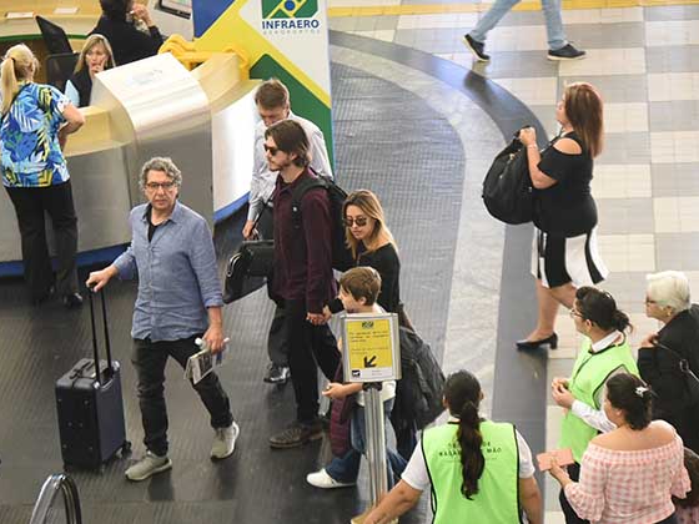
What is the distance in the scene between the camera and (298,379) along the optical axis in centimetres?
1260

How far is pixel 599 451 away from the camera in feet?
29.6

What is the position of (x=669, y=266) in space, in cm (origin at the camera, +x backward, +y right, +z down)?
(-1608, 189, 3)

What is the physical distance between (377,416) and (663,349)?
120 cm

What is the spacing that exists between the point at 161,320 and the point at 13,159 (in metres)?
3.38

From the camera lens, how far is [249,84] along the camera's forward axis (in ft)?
59.0

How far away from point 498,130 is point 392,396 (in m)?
9.25

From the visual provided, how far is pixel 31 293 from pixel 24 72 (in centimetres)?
155

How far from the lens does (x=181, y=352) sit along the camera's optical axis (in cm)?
1201

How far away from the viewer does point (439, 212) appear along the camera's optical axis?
17526 mm

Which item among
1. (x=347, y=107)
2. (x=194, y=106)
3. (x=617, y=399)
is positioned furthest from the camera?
(x=347, y=107)

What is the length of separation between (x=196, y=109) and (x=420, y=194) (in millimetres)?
2216

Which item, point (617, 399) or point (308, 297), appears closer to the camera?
point (617, 399)

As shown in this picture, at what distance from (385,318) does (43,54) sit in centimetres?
1370

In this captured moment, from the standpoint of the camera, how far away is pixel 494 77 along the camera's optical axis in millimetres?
22114

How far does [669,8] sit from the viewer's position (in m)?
24.8

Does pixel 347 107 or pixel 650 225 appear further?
pixel 347 107

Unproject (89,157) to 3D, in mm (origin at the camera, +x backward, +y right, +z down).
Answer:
(-16103, -1541, -617)

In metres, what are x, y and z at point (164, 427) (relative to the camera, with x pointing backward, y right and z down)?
(-12.29, -0.84, 0.75)

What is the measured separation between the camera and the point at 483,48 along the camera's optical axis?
2298 centimetres

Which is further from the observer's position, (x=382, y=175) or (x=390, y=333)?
(x=382, y=175)

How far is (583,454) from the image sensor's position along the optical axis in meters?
9.70

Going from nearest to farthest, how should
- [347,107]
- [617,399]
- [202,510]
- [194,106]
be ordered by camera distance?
[617,399], [202,510], [194,106], [347,107]
